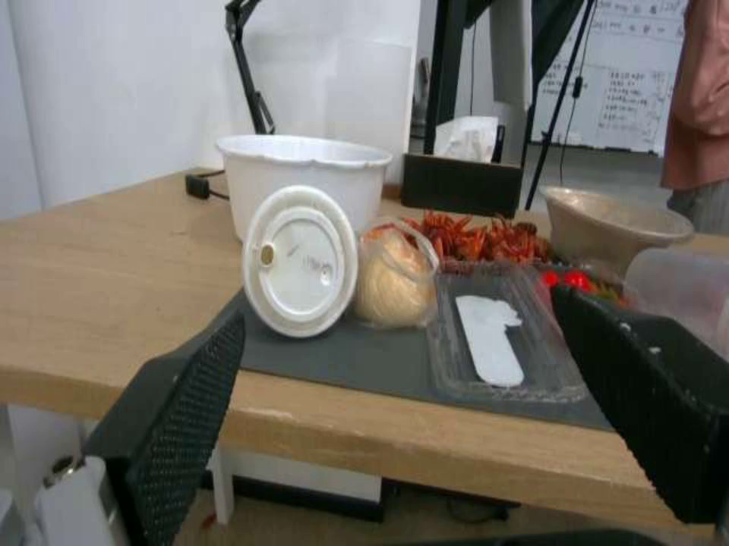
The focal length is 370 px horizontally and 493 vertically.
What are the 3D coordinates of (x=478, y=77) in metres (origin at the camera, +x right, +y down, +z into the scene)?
(0.735, -0.990, 2.395)

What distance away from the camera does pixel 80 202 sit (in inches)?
21.47

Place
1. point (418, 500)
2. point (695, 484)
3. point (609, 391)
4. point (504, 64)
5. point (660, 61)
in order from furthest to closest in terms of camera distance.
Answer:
point (660, 61), point (504, 64), point (418, 500), point (609, 391), point (695, 484)

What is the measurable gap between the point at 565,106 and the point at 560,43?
4.407ft

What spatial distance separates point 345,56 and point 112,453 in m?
0.767

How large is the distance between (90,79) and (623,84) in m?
2.752

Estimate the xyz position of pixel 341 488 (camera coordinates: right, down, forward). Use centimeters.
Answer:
(-7.0, 45.1, 106.7)

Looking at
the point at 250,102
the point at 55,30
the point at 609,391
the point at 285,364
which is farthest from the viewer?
the point at 55,30

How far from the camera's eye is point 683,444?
7.2 centimetres

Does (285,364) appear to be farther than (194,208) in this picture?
No

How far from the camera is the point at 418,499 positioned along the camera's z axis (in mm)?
1159

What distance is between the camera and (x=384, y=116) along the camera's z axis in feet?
2.480

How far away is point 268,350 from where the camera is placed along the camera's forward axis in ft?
0.902

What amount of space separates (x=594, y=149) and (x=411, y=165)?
90.82 inches

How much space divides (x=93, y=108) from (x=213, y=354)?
1023 millimetres

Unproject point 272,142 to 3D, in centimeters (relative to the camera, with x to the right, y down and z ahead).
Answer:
(-14.1, -15.6, 55.6)

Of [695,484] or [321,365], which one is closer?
[695,484]

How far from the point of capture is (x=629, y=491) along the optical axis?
0.676ft

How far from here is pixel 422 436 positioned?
22.2cm

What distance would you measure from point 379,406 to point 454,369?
68 millimetres

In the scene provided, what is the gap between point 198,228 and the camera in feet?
1.644

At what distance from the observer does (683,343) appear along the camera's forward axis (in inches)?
3.24

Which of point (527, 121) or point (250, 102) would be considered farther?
point (527, 121)
